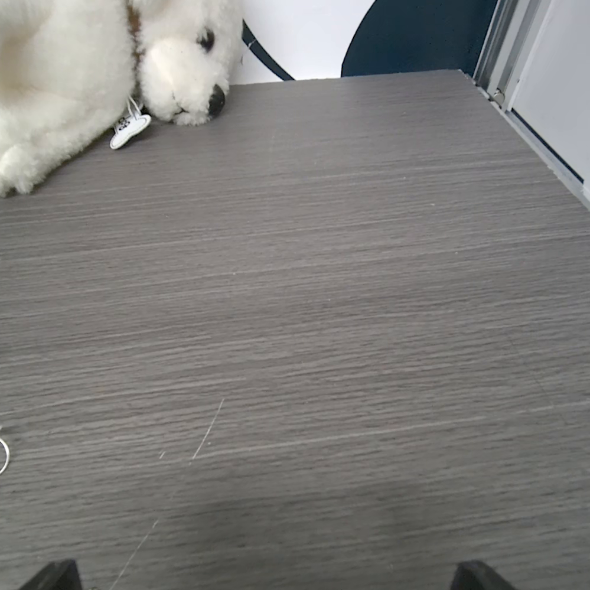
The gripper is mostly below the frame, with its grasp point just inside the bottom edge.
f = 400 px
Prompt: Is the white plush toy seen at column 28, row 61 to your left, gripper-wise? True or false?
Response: true

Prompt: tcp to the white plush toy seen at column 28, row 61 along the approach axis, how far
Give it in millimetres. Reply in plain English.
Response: Around 222 mm forward.

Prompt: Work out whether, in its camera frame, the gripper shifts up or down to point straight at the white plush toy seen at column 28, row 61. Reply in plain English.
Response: Camera frame says up.

